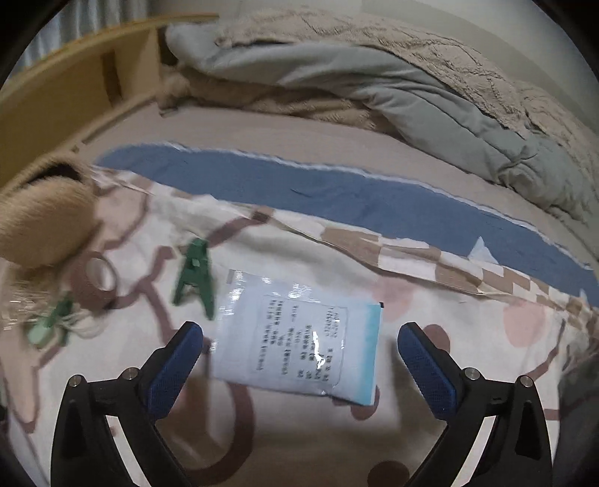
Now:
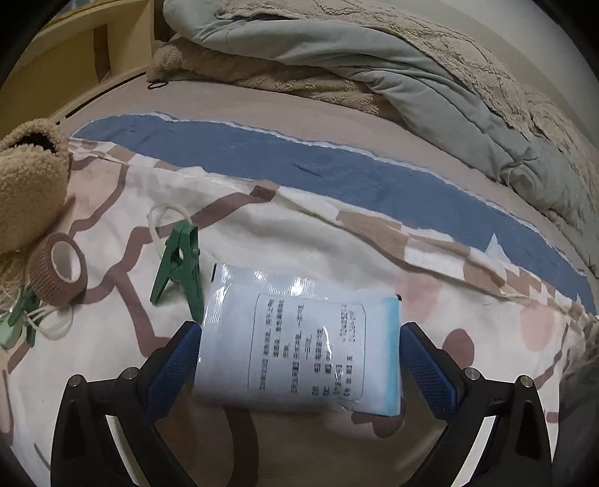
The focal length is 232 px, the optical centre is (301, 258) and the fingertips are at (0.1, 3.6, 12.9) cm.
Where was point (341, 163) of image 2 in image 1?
[333, 184]
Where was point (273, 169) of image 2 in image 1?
[273, 193]
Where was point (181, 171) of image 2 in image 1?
[194, 199]
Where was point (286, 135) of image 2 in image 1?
[286, 159]
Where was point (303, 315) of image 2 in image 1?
[297, 313]
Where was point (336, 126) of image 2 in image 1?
[333, 146]
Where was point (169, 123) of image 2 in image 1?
[183, 153]
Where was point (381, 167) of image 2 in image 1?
[371, 184]
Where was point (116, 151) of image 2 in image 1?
[136, 179]
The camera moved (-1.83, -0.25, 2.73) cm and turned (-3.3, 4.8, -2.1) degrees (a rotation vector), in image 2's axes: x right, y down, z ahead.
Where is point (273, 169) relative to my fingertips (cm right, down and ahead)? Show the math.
Match in image 1: (273, 193)
Lens distortion: small
Corrected for the turn = (273, 193) rotated by (3.3, -4.8, 2.1) degrees = (255, 176)
Shift in x = 255 - 273 = -18 px
Pixels from centre = 255 - 301 = -46 px
Depth = (focal length · move right - pixels from centre · move ahead) / shift = (232 · (-1.83) - (-46) · 2.73) / (-18) = (-424.56 - (-125.58)) / (-18) = -298.98 / (-18) = 16.6 cm
Right of the camera ≈ -2.2 cm
Down from the camera ≈ -6.7 cm
From the fingertips = (right, down, depth) - fingertips = (-2.2, -6.7, 16.6) - (0.1, 3.6, 12.9) = (-2.3, -10.3, 3.7) cm
Between the fingers? no
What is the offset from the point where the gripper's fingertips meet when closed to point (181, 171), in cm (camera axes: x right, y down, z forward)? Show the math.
Match in image 1: (194, 199)
Lens distortion: too large to triangulate
Depth ≈ 13.9 cm
Right of the camera ≈ -8.5 cm
Down from the camera ≈ -6.1 cm
From the fingertips = (right, down, depth) - fingertips = (-8.5, -6.1, 13.9) - (0.1, 3.6, 12.9) = (-8.6, -9.7, 1.0) cm
Between the fingers? no
